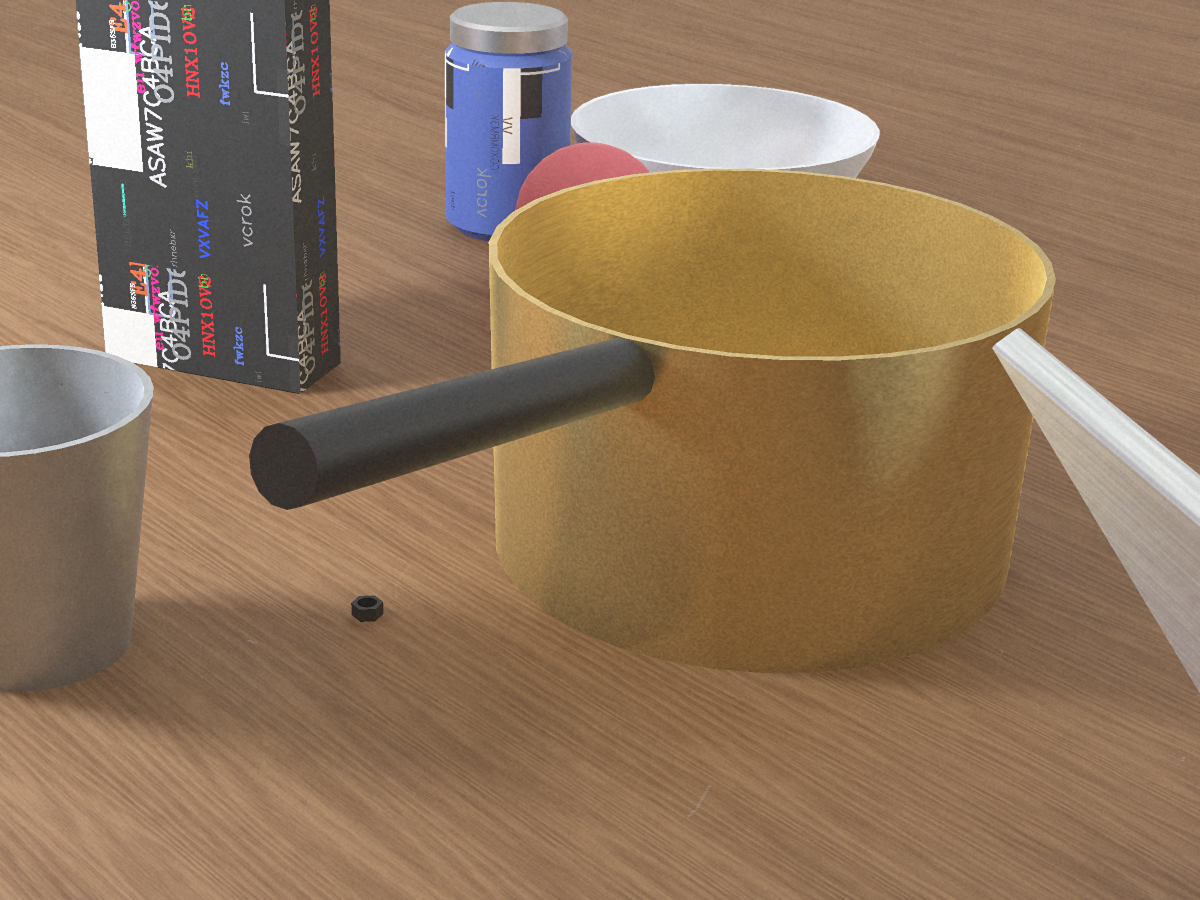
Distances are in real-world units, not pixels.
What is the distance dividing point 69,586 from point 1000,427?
308 mm

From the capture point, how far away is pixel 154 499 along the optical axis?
0.77 metres

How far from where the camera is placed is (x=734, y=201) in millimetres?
797

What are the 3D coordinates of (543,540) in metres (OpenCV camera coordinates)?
(-0.020, 0.031, 0.687)

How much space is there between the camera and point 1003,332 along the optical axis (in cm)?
64.2

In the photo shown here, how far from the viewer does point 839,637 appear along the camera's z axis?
2.177 feet

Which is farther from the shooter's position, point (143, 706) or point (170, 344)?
point (170, 344)

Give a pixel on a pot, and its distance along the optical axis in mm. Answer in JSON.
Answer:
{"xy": [727, 448], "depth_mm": 630}

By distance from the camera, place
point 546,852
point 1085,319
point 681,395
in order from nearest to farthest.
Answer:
1. point 546,852
2. point 681,395
3. point 1085,319

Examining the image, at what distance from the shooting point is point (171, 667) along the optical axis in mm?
659

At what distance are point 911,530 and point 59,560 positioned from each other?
274 millimetres

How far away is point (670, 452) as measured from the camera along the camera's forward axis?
63.7 cm

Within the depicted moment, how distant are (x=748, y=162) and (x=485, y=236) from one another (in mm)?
191

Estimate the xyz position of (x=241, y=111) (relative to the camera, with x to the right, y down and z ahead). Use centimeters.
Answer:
(-14.8, -14.0, 81.8)

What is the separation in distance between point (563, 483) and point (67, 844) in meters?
0.20

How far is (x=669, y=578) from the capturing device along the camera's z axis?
2.156 ft

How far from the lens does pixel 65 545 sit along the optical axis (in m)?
0.62

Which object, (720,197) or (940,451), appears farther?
(720,197)
